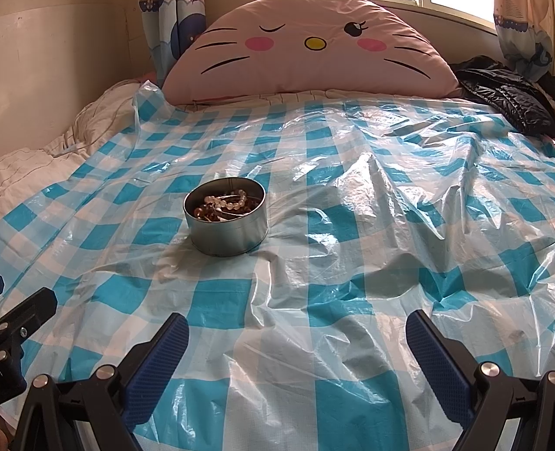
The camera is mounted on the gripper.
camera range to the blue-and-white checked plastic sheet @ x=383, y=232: 10.4 inches
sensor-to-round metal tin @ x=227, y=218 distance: 11.8 inches
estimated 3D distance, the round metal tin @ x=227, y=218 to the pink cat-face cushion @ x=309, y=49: 30.7 inches
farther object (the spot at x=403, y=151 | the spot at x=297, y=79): the spot at x=297, y=79
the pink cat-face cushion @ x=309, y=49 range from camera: 30.5 inches
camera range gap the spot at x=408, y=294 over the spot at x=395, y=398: 3.5 inches
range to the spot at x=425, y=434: 4.0 inches
